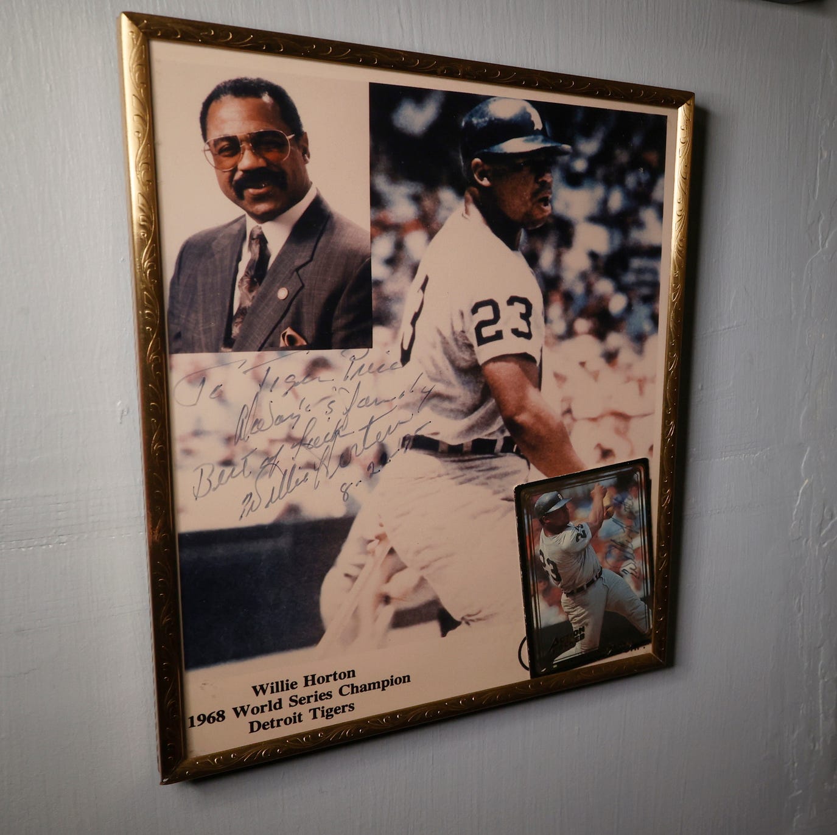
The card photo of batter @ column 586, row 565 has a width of 6 cm.
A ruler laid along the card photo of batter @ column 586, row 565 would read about 9 cm.
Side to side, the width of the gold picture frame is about 22 cm.
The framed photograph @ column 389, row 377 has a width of 22 cm.
